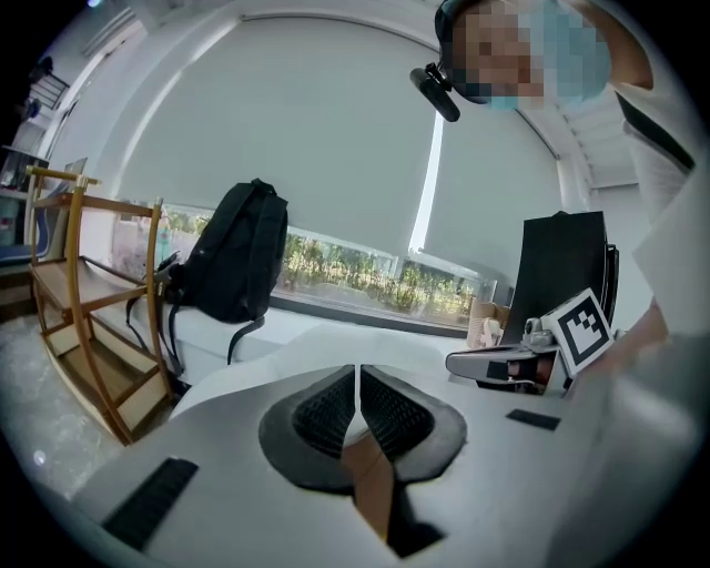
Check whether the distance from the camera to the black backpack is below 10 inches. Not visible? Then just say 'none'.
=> nope
